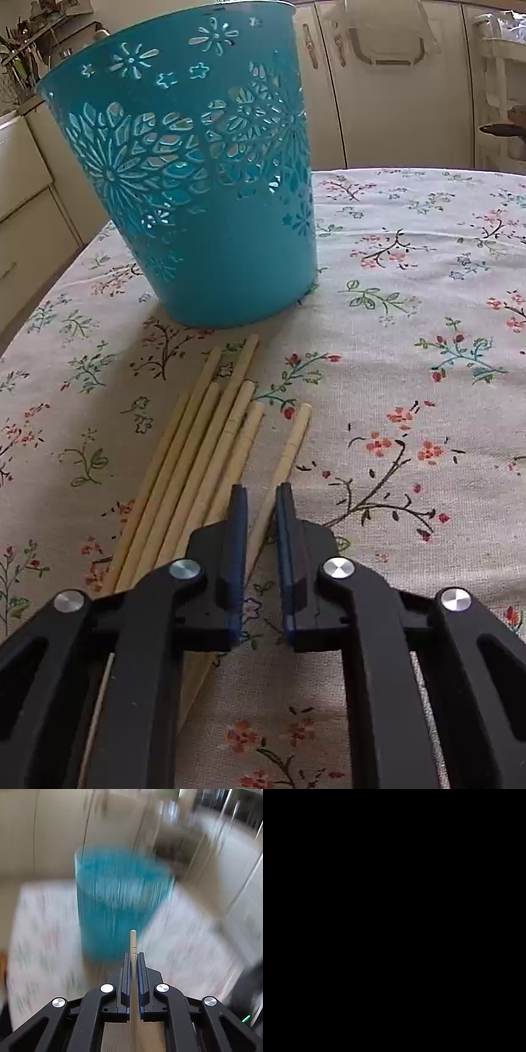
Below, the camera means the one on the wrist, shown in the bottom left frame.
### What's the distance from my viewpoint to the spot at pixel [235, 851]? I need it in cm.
about 67.1 centimeters

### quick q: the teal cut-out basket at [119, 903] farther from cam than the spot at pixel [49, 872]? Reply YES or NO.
NO

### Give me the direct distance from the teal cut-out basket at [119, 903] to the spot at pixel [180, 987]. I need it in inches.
about 8.0 inches

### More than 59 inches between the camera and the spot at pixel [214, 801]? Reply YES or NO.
NO

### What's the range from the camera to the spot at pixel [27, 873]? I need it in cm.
about 97.9 centimeters

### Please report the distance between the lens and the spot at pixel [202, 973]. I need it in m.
about 0.301 meters

